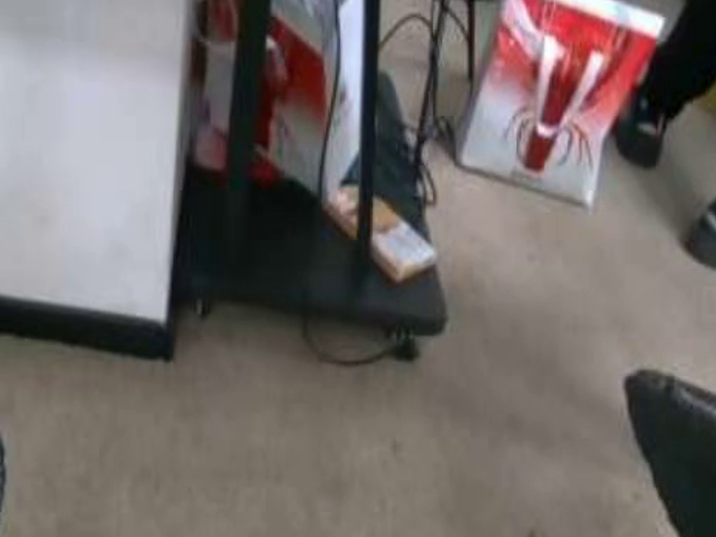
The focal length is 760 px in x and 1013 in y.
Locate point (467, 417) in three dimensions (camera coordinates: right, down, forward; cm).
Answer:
(16.0, 16.6, 111.9)

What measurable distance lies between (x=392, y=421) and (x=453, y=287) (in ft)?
1.052

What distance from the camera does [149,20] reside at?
2.719 ft

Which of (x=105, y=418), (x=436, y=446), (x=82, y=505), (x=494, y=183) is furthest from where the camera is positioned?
(x=494, y=183)

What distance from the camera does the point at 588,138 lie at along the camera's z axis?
1.575m

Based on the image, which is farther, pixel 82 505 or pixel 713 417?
pixel 82 505

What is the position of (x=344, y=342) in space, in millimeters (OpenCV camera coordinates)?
(-21, 88, 1155)

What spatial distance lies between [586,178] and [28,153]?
44.78 inches

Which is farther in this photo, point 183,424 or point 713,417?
point 183,424

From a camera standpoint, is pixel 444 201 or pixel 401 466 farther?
pixel 444 201

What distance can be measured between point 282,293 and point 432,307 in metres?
0.230

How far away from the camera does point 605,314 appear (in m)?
1.400

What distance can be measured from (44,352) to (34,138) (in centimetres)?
23.3

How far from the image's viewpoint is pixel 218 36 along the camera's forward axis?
3.520 feet

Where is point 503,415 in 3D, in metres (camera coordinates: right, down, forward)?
(0.215, 0.167, 1.140)

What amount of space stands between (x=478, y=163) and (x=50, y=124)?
3.227 ft

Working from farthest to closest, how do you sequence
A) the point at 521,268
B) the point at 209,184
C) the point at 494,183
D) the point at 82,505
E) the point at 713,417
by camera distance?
the point at 494,183 → the point at 521,268 → the point at 209,184 → the point at 82,505 → the point at 713,417

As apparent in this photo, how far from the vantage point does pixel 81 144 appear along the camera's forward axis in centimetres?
87.9

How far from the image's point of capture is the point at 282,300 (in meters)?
1.083

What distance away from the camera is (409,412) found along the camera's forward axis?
1.089 metres

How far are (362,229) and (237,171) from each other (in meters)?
0.198

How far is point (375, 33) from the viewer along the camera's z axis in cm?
99.6

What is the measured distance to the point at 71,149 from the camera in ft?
2.885
